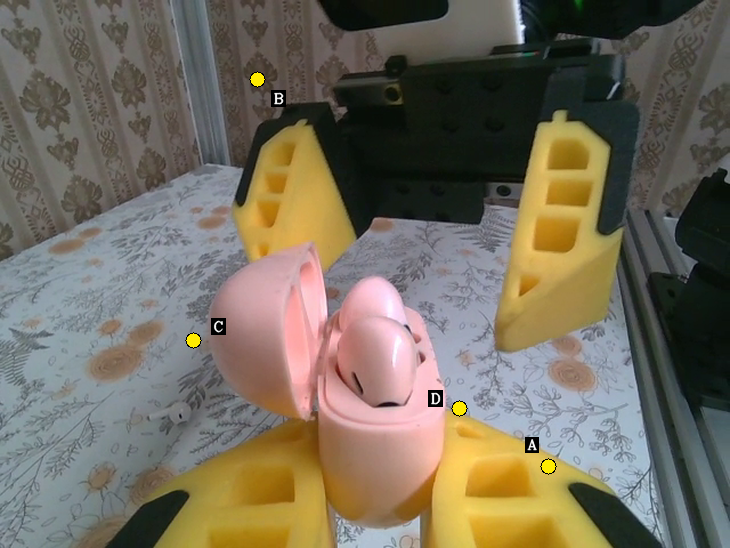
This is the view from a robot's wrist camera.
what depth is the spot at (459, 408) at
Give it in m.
0.351
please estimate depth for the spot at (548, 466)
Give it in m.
0.066
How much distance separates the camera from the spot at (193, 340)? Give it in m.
0.417
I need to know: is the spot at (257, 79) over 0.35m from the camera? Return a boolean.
true
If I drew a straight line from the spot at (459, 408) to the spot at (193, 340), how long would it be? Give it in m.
0.250
